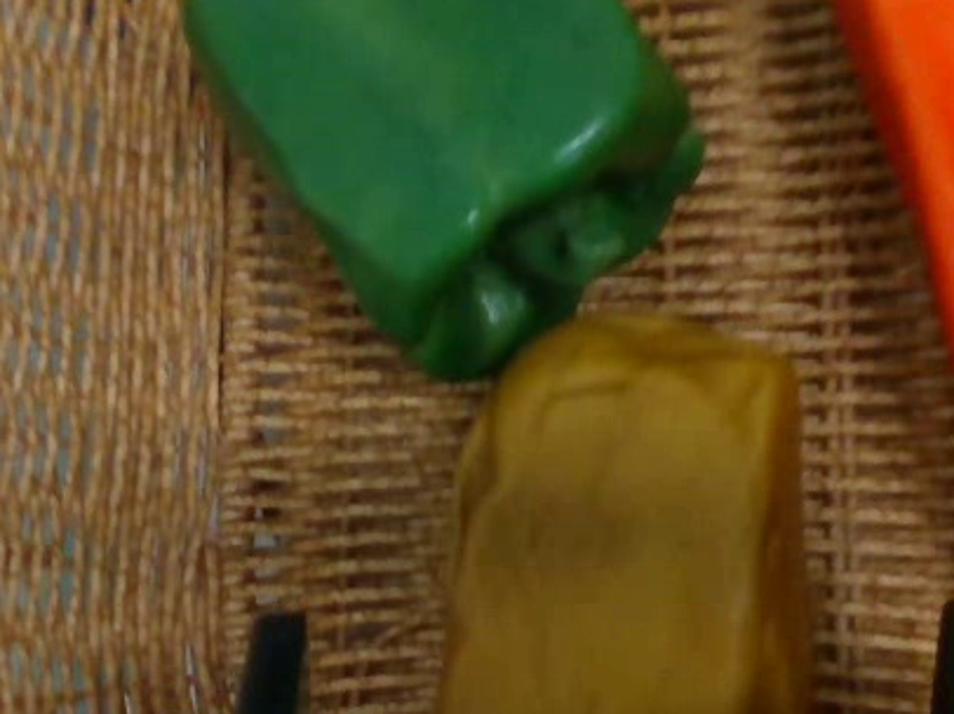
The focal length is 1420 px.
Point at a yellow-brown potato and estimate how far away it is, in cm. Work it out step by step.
Location: (623, 712)
Endpoints: (452, 598), (807, 598)
Size in the image = 807 - 452 = 355 px
True size: about 5.4 cm
Distance = focal length * true size / size in the image = 1420 * 5.4 / 355 = 21.6 cm
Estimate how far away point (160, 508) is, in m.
0.283
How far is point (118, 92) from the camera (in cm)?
29.0
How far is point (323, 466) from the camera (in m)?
0.281
